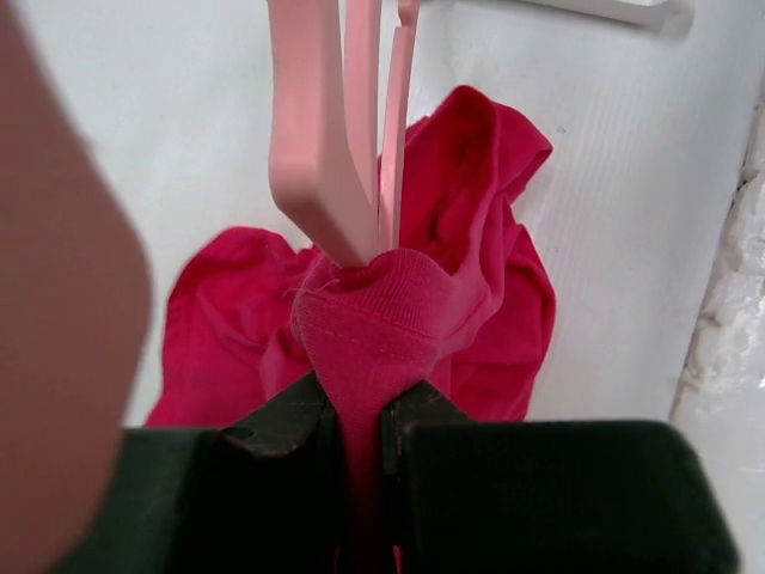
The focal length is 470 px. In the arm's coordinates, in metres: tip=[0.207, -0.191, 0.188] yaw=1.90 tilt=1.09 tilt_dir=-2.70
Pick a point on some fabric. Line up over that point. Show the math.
Fabric: pixel (452, 310)
Spot straight below the gripper: (367, 344)
Offset right in the picture ≈ 0.029 m
Offset up in the picture ≈ 0.008 m
Picture right, in the arm's axes = (cos(yaw), sin(yaw)) = (cos(1.90), sin(1.90)) = (-0.323, 0.946)
Picture up, in the arm's axes = (-sin(yaw), cos(yaw)) = (-0.946, -0.323)
Move = offset right * picture right + offset up * picture up = 0.029 * (-0.323, 0.946) + 0.008 * (-0.946, -0.323) = (-0.017, 0.025) m
New position = tip + move = (0.207, -0.191) + (-0.017, 0.025) = (0.190, -0.166) m
Distance to move = sqrt((-0.017)^2 + 0.025^2) = 0.030 m
Already lined up (within 0.02 m)? 0.030 >= 0.02, so no
